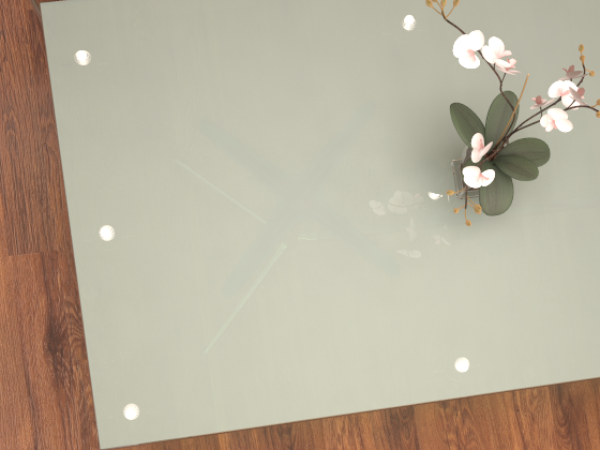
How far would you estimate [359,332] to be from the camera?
196cm

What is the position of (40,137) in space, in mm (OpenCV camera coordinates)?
(-685, -224, 2588)

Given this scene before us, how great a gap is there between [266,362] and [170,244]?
0.31 metres

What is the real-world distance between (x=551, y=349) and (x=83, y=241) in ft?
3.28

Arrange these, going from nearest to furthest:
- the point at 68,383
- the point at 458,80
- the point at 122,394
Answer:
the point at 122,394 < the point at 458,80 < the point at 68,383

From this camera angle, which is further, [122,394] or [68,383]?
[68,383]

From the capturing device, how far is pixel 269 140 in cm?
204

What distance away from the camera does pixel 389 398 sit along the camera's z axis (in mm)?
1930

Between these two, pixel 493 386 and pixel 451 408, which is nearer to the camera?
pixel 493 386

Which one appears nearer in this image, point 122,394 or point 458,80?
point 122,394

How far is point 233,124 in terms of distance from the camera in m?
2.04

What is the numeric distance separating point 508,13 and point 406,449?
43.4 inches

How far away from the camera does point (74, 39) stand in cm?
206

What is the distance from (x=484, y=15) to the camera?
2.14 m

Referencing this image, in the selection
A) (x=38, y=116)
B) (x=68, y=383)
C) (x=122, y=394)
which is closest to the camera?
(x=122, y=394)

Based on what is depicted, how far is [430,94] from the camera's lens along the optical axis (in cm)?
209

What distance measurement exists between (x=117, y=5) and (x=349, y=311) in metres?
0.80

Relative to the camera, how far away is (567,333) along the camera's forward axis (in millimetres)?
1986

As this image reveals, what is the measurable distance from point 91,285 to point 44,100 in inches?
33.2

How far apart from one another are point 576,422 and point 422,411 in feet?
1.40

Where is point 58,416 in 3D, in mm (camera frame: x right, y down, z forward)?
(-628, 492, 2419)

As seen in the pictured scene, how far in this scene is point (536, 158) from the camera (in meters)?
1.89

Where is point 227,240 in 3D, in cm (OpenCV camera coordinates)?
(-15, 3, 198)
